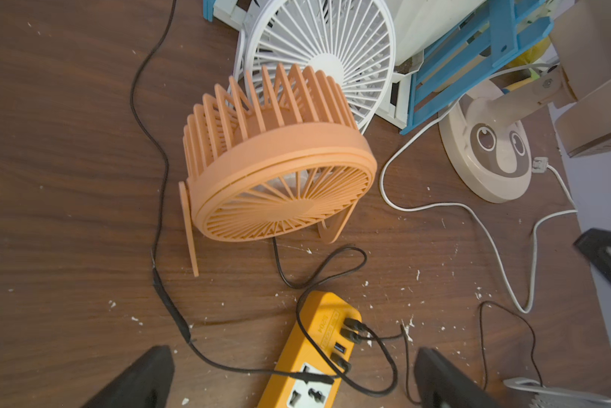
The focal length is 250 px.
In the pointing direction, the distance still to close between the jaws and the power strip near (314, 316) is 10.6cm.
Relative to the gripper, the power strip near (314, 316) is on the right.
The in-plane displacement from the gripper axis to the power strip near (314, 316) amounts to 2.3cm to the right and 10.8cm down.
